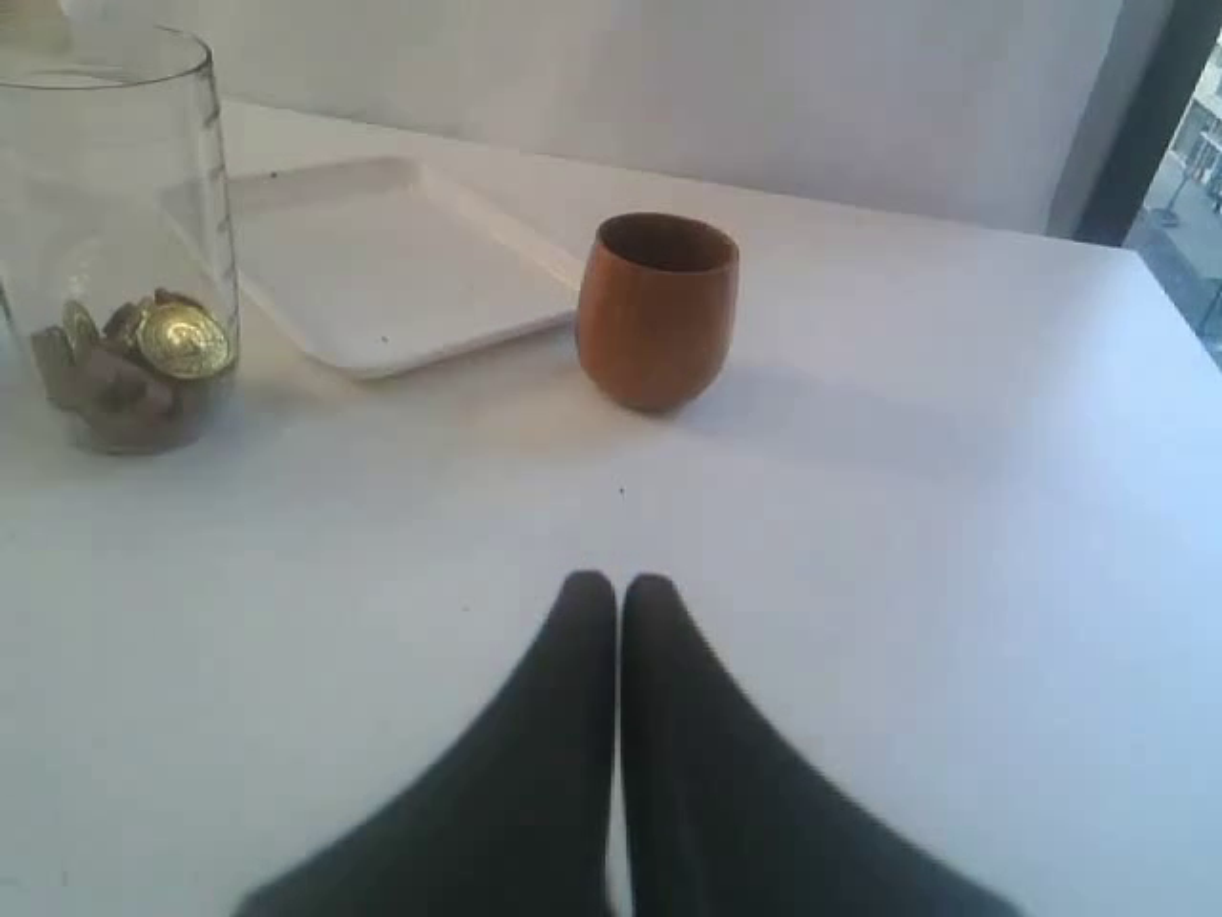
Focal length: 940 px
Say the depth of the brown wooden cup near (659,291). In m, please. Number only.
0.398
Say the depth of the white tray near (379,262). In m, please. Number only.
0.538
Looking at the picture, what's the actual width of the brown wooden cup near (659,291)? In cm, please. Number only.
7.0
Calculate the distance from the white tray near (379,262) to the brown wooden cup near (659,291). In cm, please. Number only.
21.0
